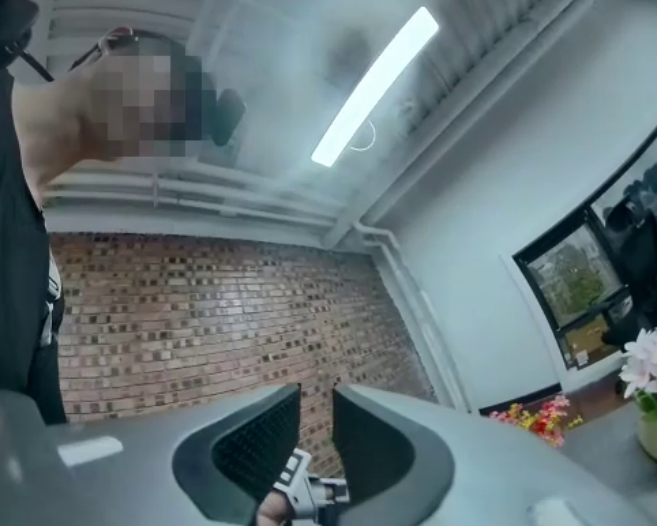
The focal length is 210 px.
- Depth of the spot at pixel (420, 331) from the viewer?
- About 214.3 cm.
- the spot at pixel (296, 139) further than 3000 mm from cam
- No
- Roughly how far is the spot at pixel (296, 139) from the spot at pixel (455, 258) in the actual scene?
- roughly 185.3 cm
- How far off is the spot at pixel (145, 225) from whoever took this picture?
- About 122.1 cm from the camera.
